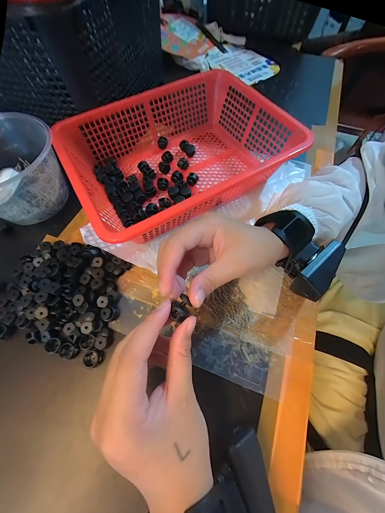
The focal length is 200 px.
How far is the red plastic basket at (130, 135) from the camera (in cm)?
30.1
